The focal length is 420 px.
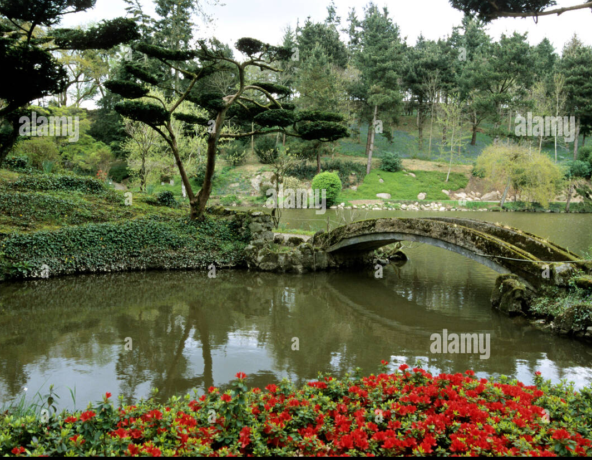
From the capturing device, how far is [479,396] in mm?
4436

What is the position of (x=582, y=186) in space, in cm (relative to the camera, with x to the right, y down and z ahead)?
(2328, -351, 3444)

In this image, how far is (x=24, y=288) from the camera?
484 inches

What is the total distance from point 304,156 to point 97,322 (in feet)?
102

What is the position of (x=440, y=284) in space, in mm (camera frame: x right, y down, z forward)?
(4712, 1785, 13878)

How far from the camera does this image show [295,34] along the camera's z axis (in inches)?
1979

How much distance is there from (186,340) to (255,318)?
81.1 inches

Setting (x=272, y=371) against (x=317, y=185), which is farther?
(x=317, y=185)

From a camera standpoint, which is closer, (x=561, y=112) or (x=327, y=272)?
(x=327, y=272)

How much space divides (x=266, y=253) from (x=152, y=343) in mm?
7355

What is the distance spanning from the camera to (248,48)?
13956mm

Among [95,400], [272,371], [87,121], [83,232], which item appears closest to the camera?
[95,400]

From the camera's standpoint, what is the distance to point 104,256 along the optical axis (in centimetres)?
1442

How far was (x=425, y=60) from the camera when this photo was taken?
1781 inches

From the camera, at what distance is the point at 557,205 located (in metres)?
33.1

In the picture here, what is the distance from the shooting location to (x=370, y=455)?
3209mm

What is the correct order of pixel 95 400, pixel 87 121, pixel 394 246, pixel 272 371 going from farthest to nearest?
pixel 87 121
pixel 394 246
pixel 272 371
pixel 95 400

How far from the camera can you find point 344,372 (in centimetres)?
732

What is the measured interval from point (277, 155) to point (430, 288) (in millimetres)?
22650

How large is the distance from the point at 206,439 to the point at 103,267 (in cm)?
1238

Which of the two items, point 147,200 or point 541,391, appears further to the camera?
point 147,200

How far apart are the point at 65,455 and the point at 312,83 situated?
38.2 m

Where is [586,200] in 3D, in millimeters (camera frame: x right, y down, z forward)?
(22744, -2343, 33261)
